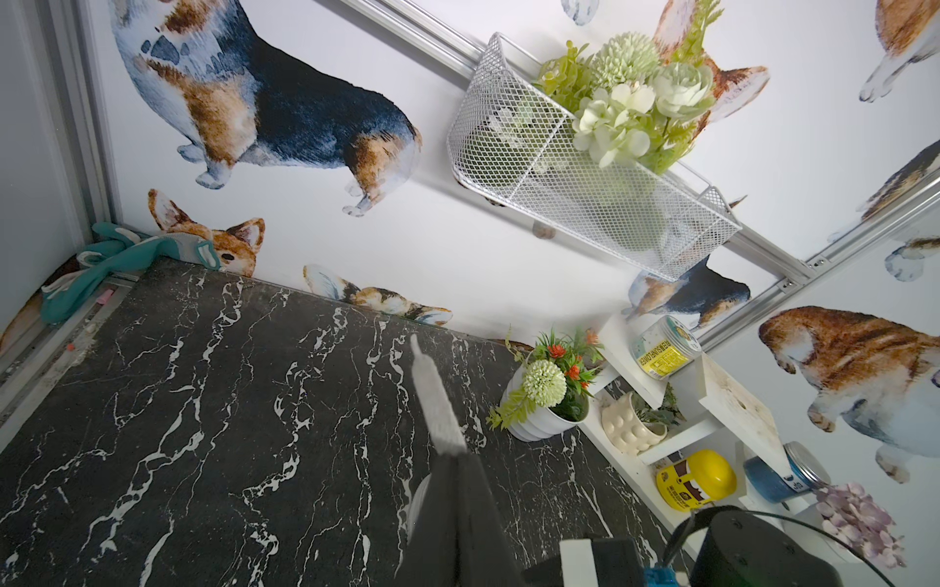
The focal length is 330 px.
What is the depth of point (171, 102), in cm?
38.1
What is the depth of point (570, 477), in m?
0.59
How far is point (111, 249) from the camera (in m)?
0.44
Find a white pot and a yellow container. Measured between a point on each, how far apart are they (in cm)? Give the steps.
White pot: at (631, 435), depth ~ 64.4 cm
Yellow container: at (696, 482), depth ~ 59.4 cm
Offset across the image ~ 10.9 cm
Depth offset = 64.4 - 59.4 = 5.0 cm
Distance = sqrt(offset across the image**2 + depth offset**2) = sqrt(10.9**2 + 5.0**2) = 12.0 cm
